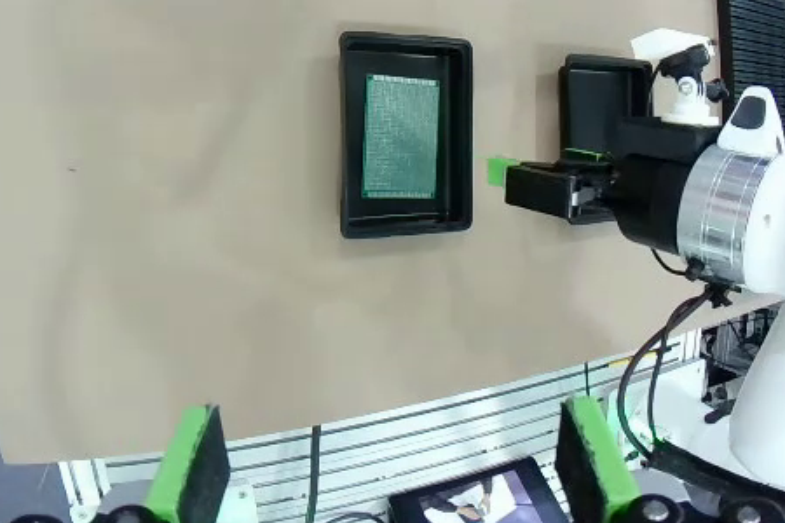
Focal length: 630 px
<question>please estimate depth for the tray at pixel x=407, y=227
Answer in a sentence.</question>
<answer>The camera's distance to the tray at pixel x=407, y=227 comes out to 60.1 cm.</answer>
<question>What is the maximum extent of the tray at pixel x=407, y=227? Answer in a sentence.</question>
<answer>The real-world length of the tray at pixel x=407, y=227 comes to approximately 18.9 cm.</answer>
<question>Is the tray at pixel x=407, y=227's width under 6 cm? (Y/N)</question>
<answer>N</answer>
